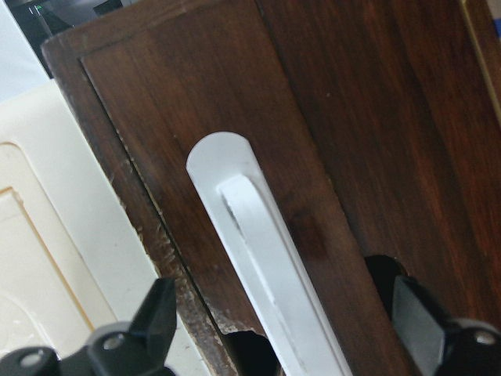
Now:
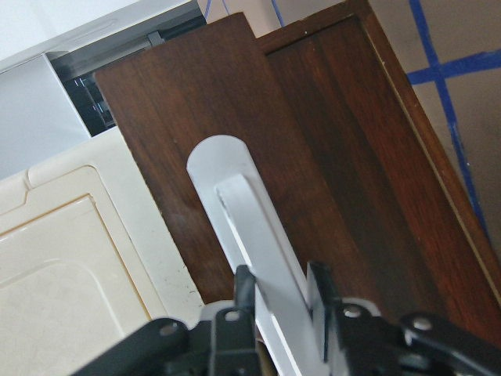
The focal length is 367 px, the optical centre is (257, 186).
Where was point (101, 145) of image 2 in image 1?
[27, 110]
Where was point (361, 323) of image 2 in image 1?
on the gripper
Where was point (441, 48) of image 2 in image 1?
out of view
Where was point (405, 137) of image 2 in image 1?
[482, 114]
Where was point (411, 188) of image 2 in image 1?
[482, 186]
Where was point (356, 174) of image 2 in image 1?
[413, 165]
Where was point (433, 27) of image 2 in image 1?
out of view
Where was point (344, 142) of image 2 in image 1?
[401, 118]
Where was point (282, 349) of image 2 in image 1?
out of view
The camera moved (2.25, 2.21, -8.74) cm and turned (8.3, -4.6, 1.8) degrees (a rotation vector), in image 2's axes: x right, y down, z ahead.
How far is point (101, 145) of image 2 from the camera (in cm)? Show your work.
In image 1: (27, 110)
Lens distortion: small
With the camera's turn undone = (27, 110) rotated by (-8.3, 4.6, -1.8) degrees = (68, 173)
Disparity in x = 68 - 101 = -33 px
Pixels from centre = 68 - 257 = -189 px
Depth = (focal length * move right - pixels from centre * move ahead) / disparity = (367 * 2.25 - (-189) * (-8.74)) / (-33) = (825.75 - 1651.86) / (-33) = -826.11 / (-33) = 25.0 cm
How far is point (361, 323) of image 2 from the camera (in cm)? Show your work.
In image 1: it moves with the camera, so can't triangulate
Depth ≈ 10.3 cm
